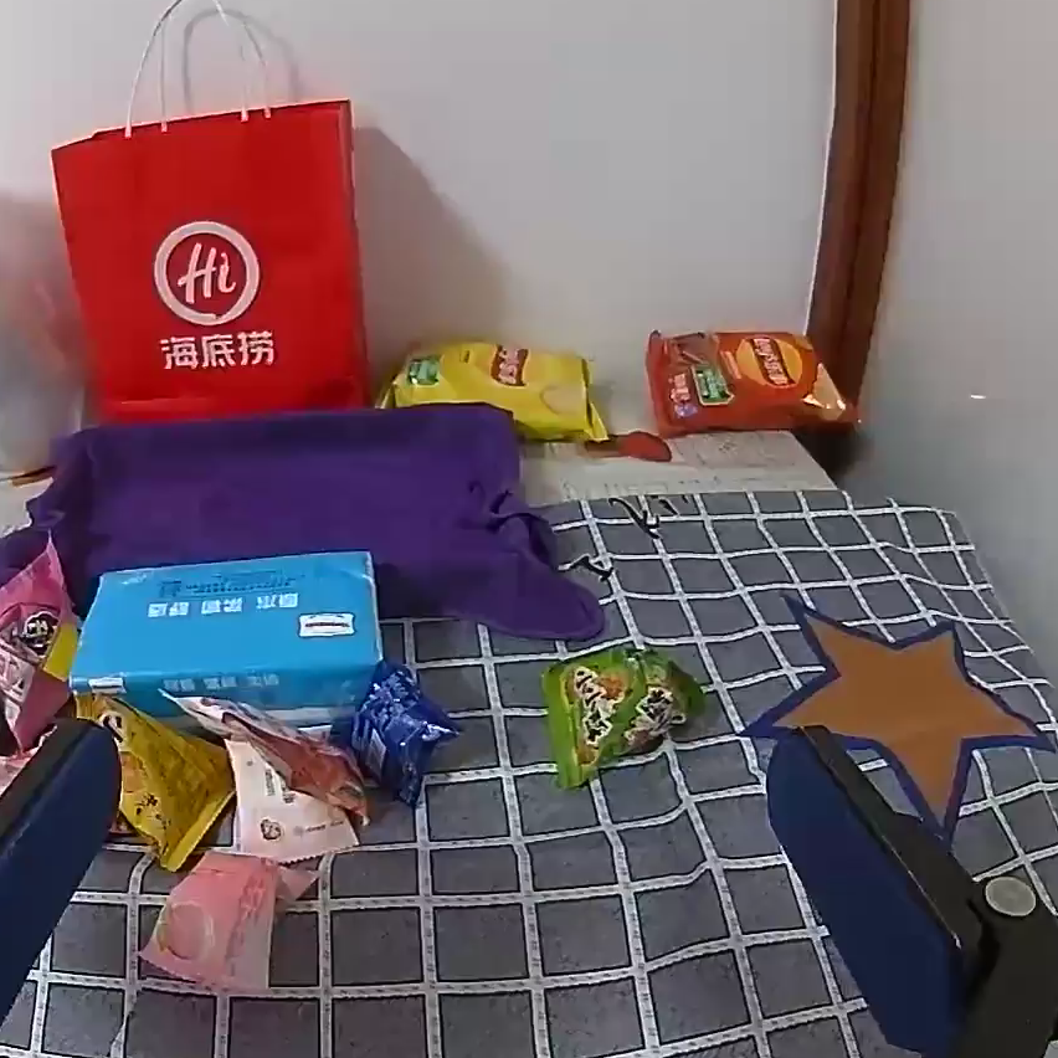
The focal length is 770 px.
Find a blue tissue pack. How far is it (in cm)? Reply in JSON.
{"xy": [281, 636], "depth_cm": 35.9}
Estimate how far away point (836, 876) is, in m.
0.08
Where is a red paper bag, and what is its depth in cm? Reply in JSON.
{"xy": [212, 244], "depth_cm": 53.8}
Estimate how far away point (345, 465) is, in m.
0.59
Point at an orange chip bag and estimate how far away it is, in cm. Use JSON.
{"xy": [709, 378], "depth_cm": 65.3}
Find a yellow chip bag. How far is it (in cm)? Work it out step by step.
Position in the image: (543, 389)
Endpoints: (396, 376), (593, 401)
Span in the image = sqrt((593 - 396)^2 + (401 - 376)^2) = 199 px
Physical span: about 16.6 cm
Distance = focal length * physical span / span in the image = 770 * 16.6 / 199 = 64.2 cm
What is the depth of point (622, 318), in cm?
71.5
